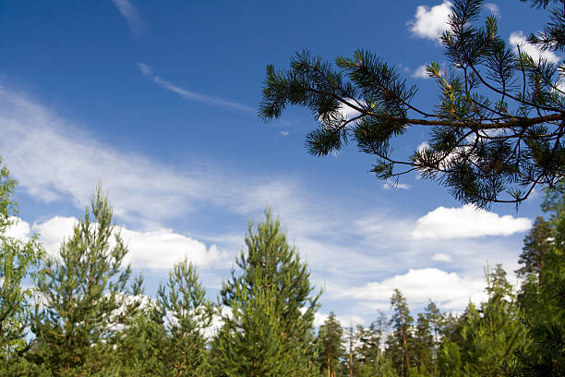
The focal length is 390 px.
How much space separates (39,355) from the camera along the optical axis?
9039mm

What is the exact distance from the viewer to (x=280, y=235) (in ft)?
40.1

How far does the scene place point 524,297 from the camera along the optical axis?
1923 cm

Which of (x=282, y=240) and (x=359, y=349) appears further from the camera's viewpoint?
(x=359, y=349)

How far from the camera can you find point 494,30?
9.40 ft

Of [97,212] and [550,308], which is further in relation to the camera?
[550,308]

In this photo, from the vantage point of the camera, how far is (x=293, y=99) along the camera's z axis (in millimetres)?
3146

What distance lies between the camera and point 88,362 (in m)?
9.13

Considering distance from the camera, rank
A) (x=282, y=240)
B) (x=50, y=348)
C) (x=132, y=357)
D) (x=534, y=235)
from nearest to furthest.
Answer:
(x=50, y=348) < (x=282, y=240) < (x=132, y=357) < (x=534, y=235)

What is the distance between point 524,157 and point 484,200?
458 mm

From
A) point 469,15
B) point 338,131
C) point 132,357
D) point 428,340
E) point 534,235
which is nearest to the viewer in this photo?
point 469,15

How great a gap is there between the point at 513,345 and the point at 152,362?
36.2 feet

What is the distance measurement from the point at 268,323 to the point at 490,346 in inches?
264

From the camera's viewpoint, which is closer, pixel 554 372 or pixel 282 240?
pixel 554 372

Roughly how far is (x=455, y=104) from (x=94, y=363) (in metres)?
9.82

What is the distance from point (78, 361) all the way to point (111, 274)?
2079 millimetres

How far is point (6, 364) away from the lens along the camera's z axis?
927 cm

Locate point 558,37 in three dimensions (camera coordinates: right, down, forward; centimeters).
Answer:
(221, -121, 313)

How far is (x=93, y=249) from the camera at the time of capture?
10.0 metres

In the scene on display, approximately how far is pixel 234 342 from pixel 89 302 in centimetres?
363

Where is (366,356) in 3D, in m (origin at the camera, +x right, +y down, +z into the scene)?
(10.99, 21.81, 50.84)

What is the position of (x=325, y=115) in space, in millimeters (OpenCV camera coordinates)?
(361, -618, 3287)

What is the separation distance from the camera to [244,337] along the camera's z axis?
8867mm
